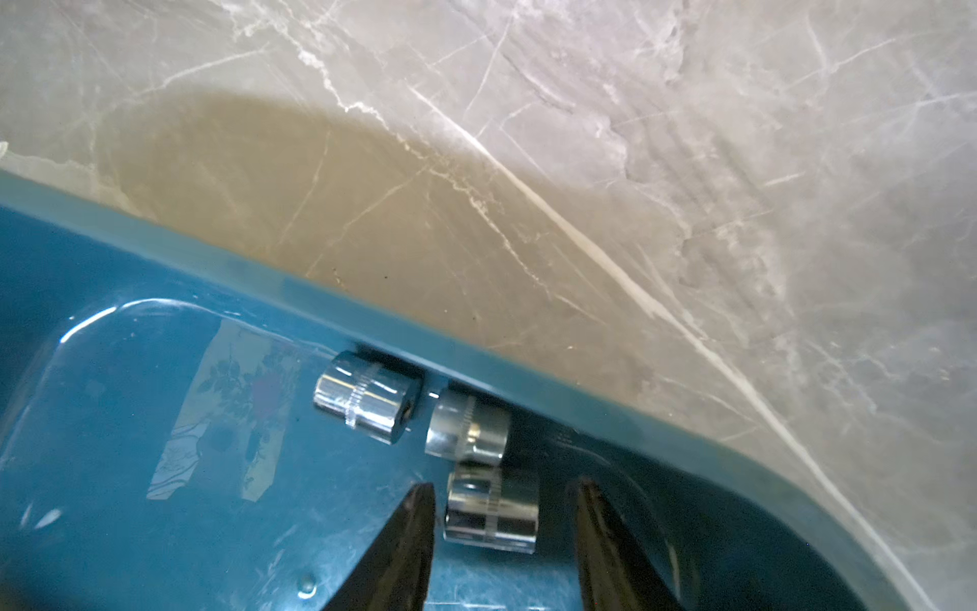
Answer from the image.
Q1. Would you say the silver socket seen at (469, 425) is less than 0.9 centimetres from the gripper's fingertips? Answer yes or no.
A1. No

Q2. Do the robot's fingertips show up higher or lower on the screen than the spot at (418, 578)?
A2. Higher

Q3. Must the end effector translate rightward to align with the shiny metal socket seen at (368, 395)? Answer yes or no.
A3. No

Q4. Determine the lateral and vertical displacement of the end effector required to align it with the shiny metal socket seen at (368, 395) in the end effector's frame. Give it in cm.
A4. Left: 3.7 centimetres and up: 2.2 centimetres

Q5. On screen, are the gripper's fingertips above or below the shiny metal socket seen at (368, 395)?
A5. Below

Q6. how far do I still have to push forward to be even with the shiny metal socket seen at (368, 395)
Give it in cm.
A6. About 1.5 centimetres

